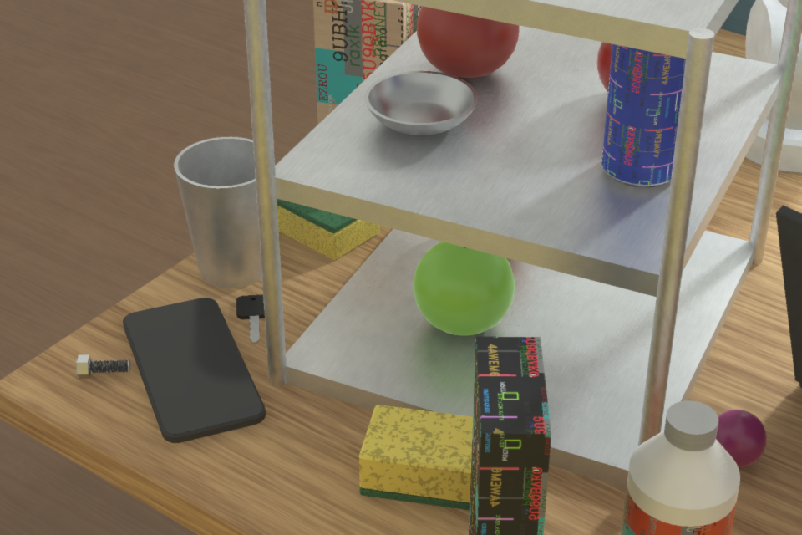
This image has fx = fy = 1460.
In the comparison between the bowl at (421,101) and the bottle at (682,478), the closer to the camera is the bottle.
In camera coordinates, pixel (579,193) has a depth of 968 mm.
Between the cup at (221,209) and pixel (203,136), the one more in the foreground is the cup at (221,209).
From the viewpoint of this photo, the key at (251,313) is 1154 mm away.
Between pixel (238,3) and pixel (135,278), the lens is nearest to pixel (135,278).
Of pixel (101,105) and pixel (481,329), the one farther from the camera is pixel (101,105).
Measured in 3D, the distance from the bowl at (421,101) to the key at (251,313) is 225 mm.
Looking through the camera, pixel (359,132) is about 1035 mm away.
